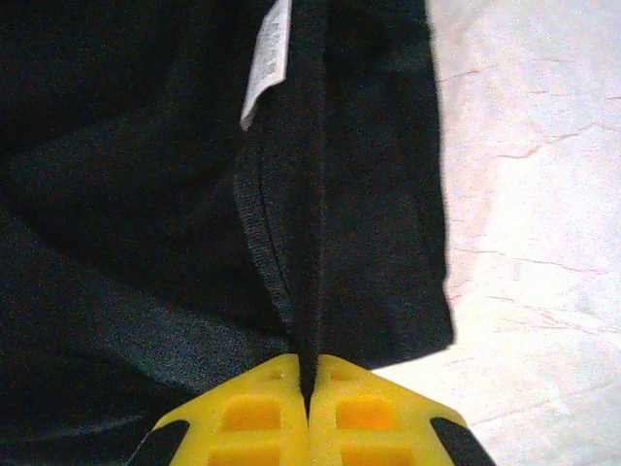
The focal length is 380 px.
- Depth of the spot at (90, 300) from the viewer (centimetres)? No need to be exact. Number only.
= 15
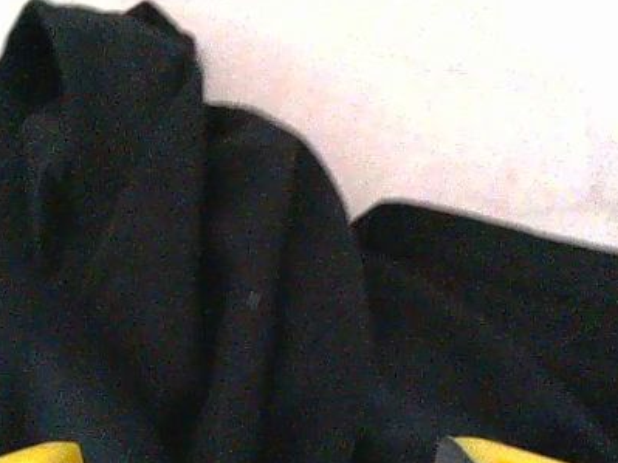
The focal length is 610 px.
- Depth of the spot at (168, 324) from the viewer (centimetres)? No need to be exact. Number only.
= 16
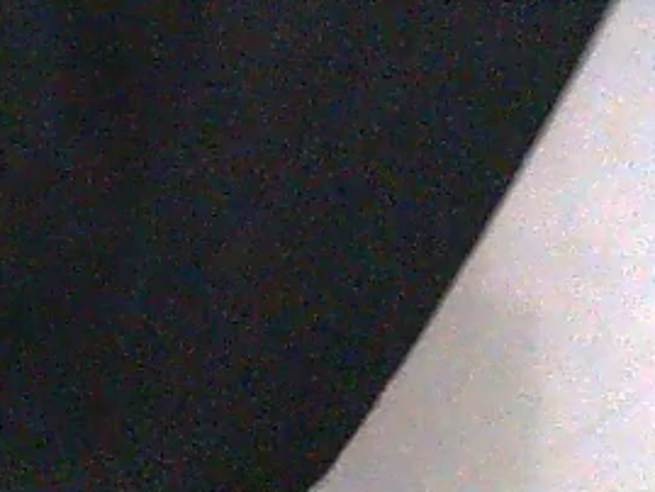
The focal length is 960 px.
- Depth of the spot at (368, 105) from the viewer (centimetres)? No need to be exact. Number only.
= 17
